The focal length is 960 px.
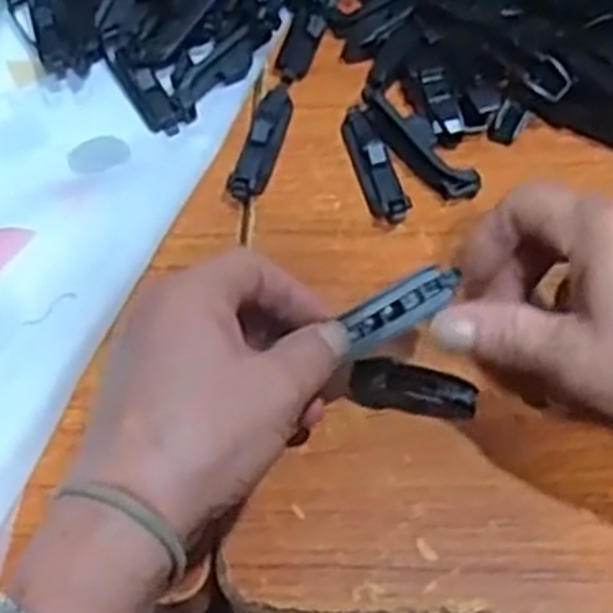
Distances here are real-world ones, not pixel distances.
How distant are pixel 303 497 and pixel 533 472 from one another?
9.5 cm

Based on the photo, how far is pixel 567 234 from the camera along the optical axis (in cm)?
34.7

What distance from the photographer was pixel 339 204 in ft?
1.55

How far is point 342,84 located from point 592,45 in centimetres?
12.9

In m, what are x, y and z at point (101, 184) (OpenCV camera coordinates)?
(-0.101, -0.060, 0.472)

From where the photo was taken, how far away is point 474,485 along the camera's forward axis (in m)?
0.39

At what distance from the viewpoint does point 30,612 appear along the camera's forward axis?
0.27 meters

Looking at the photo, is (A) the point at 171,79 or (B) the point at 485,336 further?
(A) the point at 171,79

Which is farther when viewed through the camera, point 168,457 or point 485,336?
point 485,336

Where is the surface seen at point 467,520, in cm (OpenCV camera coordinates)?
(6.4, 8.5, 38.5)

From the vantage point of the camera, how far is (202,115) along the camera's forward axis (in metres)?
0.50

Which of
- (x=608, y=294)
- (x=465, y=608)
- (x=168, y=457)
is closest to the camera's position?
(x=168, y=457)

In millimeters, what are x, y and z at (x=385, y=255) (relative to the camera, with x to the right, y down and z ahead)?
(37, -24, 454)

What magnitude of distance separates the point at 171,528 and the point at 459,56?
0.987 feet

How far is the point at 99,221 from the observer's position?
0.46m

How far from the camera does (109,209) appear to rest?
0.46m

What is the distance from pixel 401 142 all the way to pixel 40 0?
0.23 meters

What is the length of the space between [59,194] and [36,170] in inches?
0.92

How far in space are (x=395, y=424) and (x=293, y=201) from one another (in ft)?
0.42

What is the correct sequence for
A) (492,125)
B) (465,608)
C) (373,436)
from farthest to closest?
(492,125), (373,436), (465,608)

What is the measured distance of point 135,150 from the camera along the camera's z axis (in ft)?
1.61

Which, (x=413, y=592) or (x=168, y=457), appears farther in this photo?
(x=413, y=592)

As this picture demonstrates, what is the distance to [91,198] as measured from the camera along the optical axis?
0.47 metres
